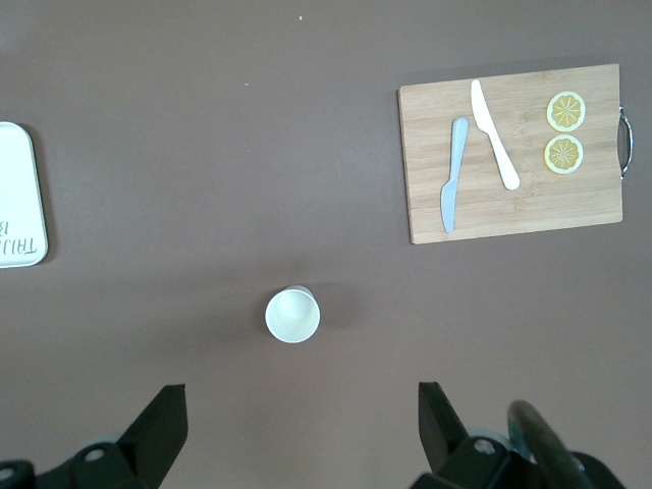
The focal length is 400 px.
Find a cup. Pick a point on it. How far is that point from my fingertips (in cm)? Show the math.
Where the fingertips would meet: at (302, 389), depth ≈ 16.4 cm
Cup: at (292, 310), depth ≈ 61.8 cm
Ahead = object depth - fingertip depth = 61.8 - 16.4 = 45.4 cm
Right of the fingertips ≈ -4.5 cm
Down from the fingertips ≈ 4.0 cm
Distance = √(ahead² + right² + down²) = √(45.4² + (-4.5)² + 4.0²) = 45.8 cm
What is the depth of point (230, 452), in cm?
66.0
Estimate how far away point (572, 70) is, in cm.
58.9
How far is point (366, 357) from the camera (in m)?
0.643
